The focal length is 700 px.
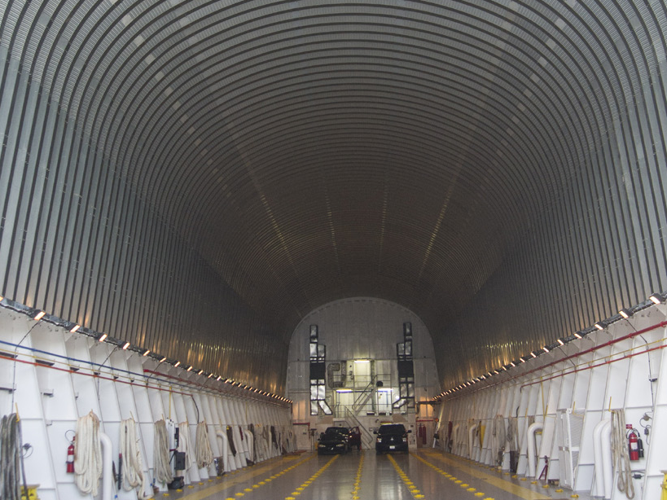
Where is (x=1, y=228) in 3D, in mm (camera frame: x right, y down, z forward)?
(-5223, -339, 11090)

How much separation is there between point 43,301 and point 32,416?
86.6 inches

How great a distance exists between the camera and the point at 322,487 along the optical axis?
17081 mm

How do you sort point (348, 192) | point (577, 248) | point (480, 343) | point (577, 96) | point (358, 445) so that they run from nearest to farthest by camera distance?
point (577, 96) → point (577, 248) → point (348, 192) → point (480, 343) → point (358, 445)

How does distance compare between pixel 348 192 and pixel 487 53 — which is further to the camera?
pixel 348 192

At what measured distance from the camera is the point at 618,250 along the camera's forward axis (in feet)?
46.0

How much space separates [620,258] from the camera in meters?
14.0

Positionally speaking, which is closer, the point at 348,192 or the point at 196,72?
the point at 196,72

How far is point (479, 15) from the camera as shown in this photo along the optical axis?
531 inches

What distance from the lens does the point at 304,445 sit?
154ft

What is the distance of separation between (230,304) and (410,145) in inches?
459

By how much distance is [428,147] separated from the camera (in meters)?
19.8

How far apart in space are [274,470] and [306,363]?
71.1 ft

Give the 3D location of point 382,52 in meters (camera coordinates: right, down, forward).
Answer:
(1.07, -4.31, 15.33)

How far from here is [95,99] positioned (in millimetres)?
13405

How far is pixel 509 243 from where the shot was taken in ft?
73.5

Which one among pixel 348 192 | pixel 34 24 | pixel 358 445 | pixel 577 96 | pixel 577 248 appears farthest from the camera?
pixel 358 445

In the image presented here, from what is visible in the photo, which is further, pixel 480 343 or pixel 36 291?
pixel 480 343

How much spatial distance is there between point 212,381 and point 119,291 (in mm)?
10603

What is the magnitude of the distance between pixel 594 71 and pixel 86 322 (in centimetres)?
1121

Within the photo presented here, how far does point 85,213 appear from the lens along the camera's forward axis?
14198 mm

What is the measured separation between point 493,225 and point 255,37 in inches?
444

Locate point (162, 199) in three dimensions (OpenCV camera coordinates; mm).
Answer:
(-4429, -1298, 18240)
